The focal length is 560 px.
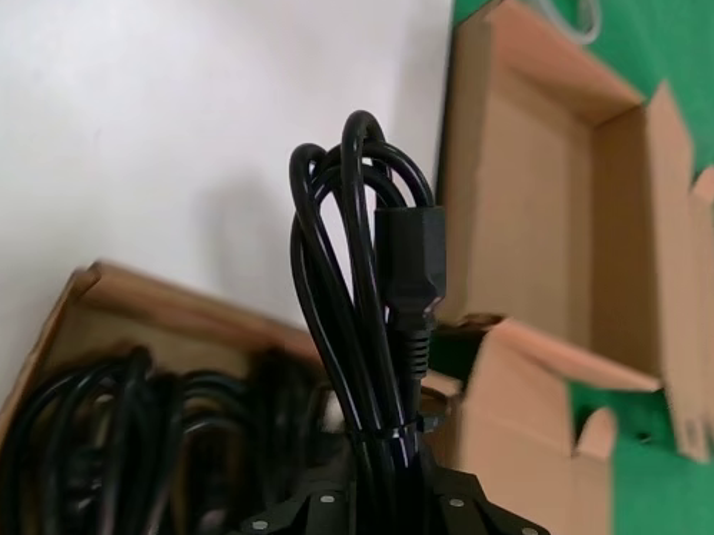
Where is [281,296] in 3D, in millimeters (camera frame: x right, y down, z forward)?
(-40, 15, 294)

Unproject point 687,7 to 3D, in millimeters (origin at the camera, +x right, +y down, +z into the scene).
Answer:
(422, -331, 700)

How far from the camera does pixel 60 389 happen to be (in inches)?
8.02

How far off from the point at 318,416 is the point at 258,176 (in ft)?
0.423

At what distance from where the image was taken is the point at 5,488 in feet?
0.633

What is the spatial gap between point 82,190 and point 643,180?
1.358 feet

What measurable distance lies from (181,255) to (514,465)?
225 millimetres

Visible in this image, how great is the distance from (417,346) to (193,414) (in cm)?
14.0

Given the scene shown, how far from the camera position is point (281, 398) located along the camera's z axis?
0.253 meters

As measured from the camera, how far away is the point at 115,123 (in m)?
0.261

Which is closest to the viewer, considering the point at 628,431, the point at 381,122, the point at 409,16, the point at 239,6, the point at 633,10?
the point at 239,6

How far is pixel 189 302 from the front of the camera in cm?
22.1

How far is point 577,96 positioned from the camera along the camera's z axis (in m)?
0.472

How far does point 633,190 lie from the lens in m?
0.458

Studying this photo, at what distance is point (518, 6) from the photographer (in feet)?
1.289

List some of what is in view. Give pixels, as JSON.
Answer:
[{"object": "cord", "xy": [377, 335]}]

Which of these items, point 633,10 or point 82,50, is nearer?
point 82,50

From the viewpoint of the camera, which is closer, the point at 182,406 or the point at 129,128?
the point at 182,406
